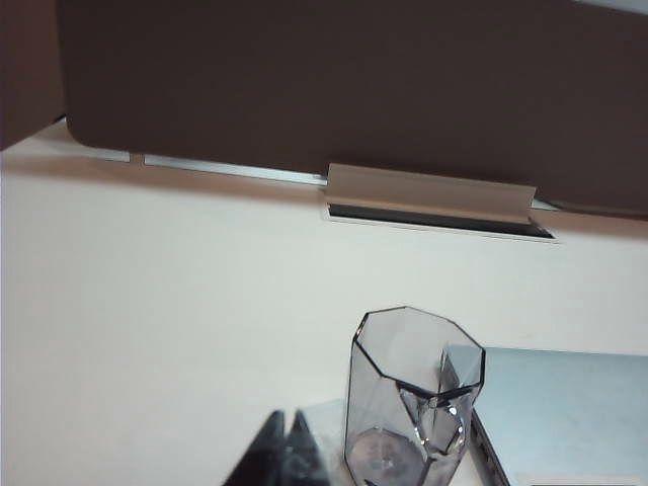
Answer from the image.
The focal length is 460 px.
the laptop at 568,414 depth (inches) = 14
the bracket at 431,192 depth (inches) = 32
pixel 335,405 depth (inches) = 14
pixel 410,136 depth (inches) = 31
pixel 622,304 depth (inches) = 23
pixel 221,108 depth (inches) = 29
